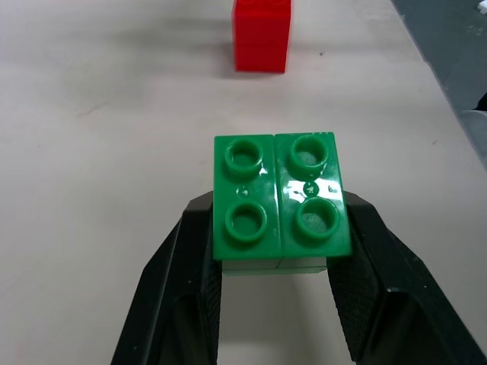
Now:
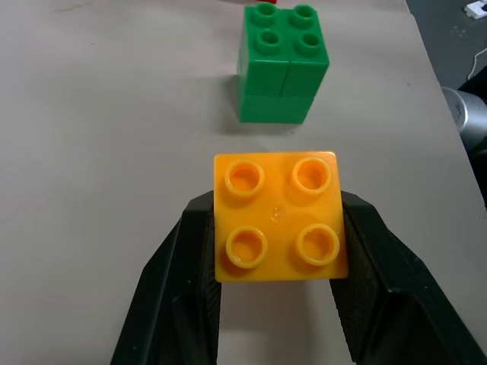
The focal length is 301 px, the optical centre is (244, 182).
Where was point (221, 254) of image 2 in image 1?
moved
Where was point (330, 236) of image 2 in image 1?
moved
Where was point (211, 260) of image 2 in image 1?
on the gripper
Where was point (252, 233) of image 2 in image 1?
moved
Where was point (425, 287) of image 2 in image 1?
on the gripper
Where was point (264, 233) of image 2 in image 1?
moved
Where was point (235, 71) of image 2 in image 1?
hidden
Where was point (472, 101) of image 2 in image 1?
out of view
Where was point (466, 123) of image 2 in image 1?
out of view
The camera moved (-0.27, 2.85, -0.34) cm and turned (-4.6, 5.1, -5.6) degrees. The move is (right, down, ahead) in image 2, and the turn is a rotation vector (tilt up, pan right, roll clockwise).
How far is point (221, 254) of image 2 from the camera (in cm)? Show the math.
In image 1: it moved, so can't triangulate
Depth by eye: about 7.6 cm
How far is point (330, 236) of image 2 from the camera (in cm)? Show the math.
In image 1: it moved, so can't triangulate
Depth by eye: about 7.4 cm
